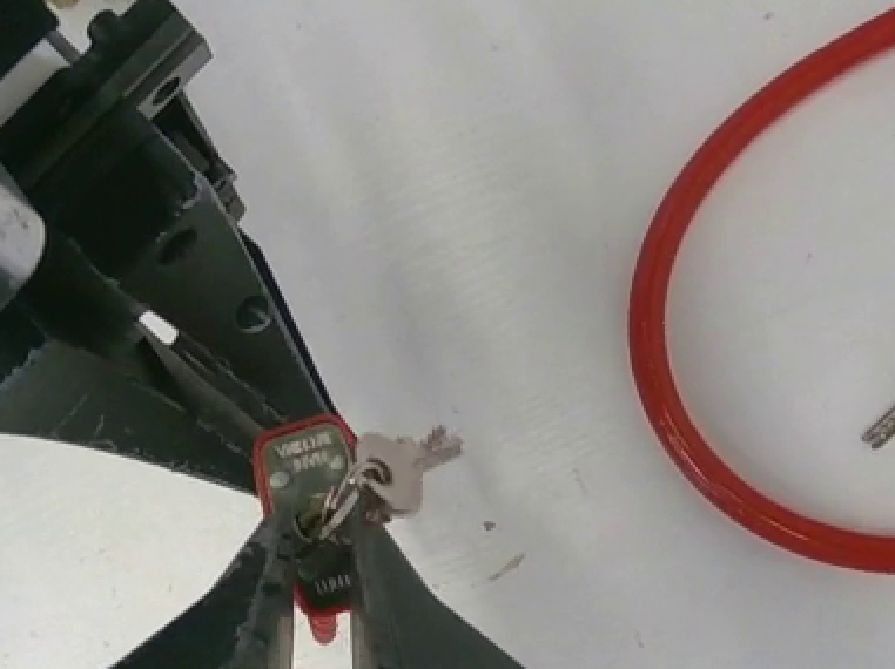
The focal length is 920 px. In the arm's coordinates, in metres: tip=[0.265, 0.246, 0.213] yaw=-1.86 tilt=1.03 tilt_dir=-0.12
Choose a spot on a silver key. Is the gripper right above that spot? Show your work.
Silver key: pixel (393, 465)
Where the gripper would land: (332, 539)
Gap right in the image ≈ 0.010 m
Gap up in the image ≈ 0.012 m
Image right, in the arm's axes = (cos(yaw), sin(yaw)) = (cos(-1.86), sin(-1.86)) = (-0.285, -0.958)
Image up, in the arm's axes = (-sin(yaw), cos(yaw)) = (0.958, -0.285)
Move = gap right × image right + gap up × image up = 0.010 × (-0.285, -0.958) + 0.012 × (0.958, -0.285) = (0.009, -0.013) m
Target = tip + move = (0.265, 0.246) + (0.009, -0.013) = (0.274, 0.233) m
Distance to move = √(0.009² + (-0.013)²) = 0.016 m
Lined up (within 0.02 m)? 0.016 < 0.02, so yes
